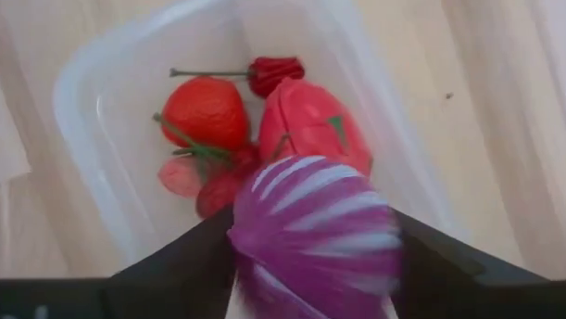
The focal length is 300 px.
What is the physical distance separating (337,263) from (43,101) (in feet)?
0.606

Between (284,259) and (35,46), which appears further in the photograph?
(35,46)

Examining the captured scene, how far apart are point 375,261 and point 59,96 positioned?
0.185 meters

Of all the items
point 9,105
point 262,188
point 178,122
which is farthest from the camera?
point 9,105

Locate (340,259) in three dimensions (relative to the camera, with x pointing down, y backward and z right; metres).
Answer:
(0.023, -0.069, 0.013)

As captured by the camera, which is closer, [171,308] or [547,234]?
[171,308]

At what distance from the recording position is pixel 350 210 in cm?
7.3

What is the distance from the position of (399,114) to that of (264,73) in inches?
3.15

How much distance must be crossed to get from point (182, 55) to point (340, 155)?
107 mm

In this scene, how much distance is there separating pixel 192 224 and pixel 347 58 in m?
0.128

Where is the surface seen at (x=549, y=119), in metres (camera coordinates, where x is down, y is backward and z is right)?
(-0.023, -0.174, 0.155)

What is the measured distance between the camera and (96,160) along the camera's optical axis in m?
0.167

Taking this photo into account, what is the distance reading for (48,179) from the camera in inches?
6.54

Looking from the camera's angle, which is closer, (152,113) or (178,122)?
(178,122)

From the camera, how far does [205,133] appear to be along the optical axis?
0.134 meters

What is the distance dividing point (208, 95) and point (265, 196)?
73 mm

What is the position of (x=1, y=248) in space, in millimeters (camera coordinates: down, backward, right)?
(50, -166, -158)

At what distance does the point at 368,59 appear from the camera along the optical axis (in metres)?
0.170

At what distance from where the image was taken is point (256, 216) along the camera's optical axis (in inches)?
2.99

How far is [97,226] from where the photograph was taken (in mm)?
167

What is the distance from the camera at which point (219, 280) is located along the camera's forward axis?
0.253ft

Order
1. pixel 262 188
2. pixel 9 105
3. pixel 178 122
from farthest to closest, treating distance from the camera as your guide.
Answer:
pixel 9 105 → pixel 178 122 → pixel 262 188

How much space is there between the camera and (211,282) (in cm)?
7.1
